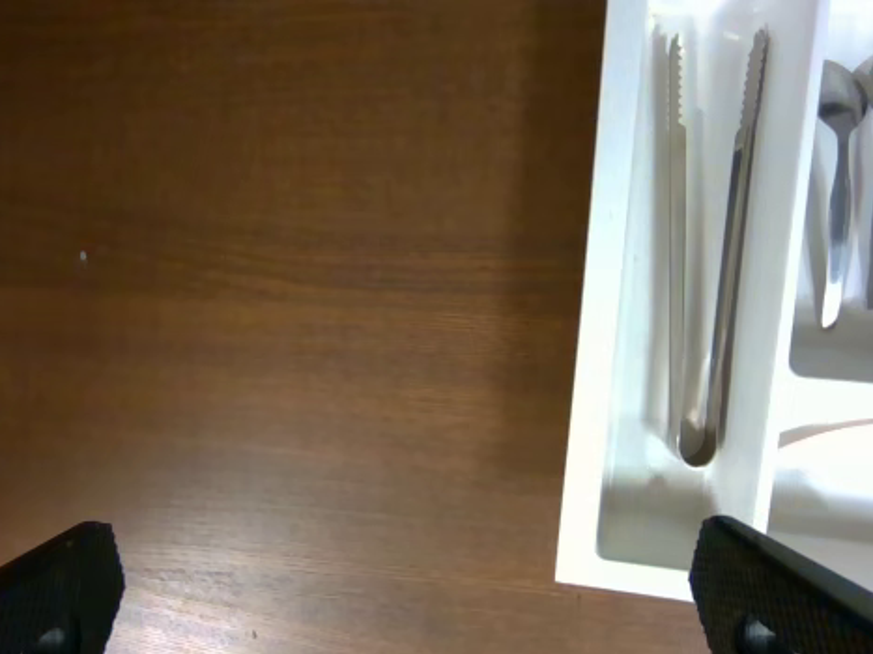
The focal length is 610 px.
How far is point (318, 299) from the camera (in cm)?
37.9
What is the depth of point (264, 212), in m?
0.38
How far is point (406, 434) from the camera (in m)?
0.37
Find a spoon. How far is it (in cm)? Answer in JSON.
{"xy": [844, 96], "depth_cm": 30.4}
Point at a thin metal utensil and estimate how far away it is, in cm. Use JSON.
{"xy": [698, 441], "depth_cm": 33.5}
